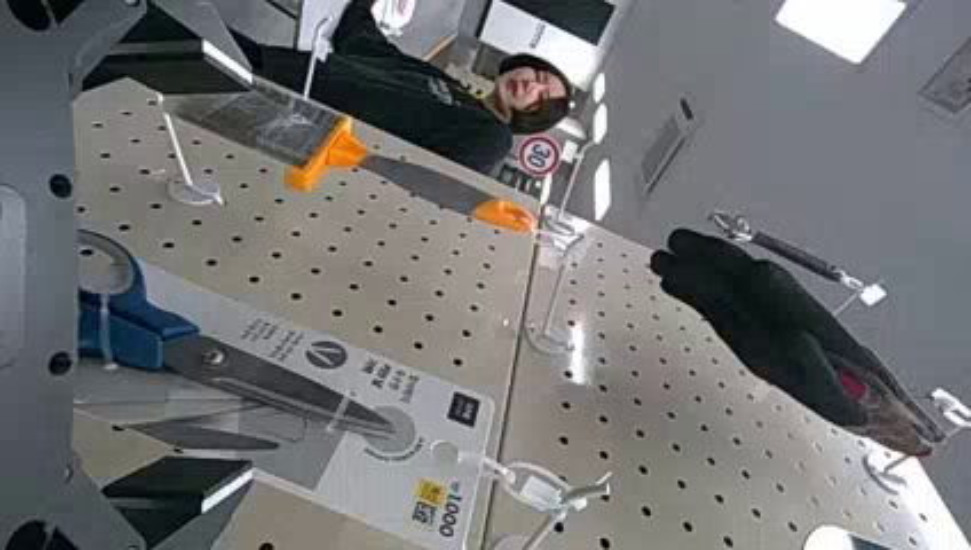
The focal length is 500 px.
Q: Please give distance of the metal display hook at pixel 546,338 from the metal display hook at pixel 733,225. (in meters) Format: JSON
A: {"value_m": 0.239}
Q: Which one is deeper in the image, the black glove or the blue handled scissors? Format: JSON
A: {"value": "black glove"}
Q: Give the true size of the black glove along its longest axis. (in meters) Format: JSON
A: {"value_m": 0.227}
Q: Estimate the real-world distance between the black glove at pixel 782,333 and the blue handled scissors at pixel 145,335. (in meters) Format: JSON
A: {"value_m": 0.328}
